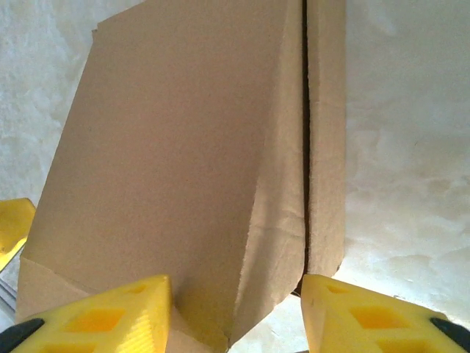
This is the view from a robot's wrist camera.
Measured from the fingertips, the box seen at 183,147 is 5.8 centimeters away.
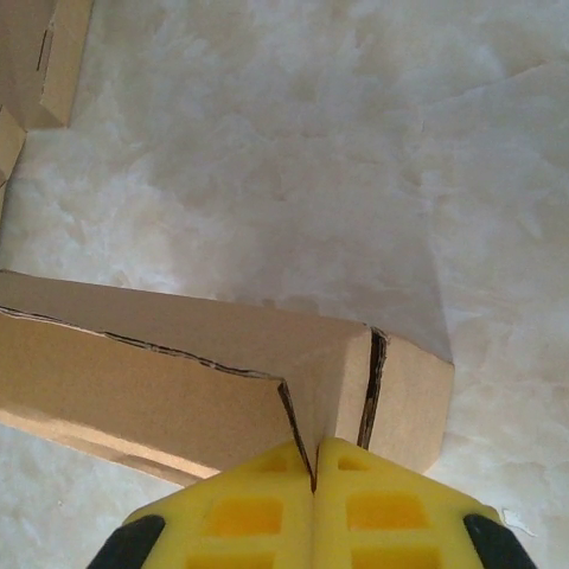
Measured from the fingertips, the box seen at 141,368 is 7.2 centimeters away.
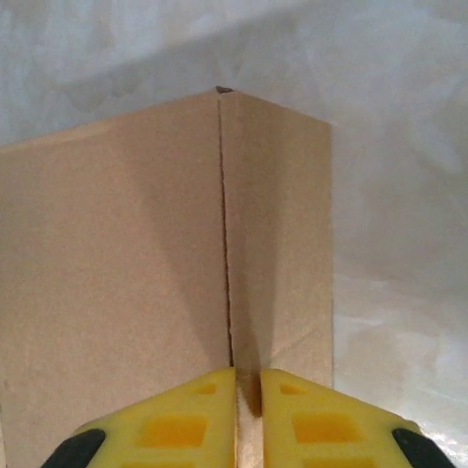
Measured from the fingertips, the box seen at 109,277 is 5.6 centimeters away.
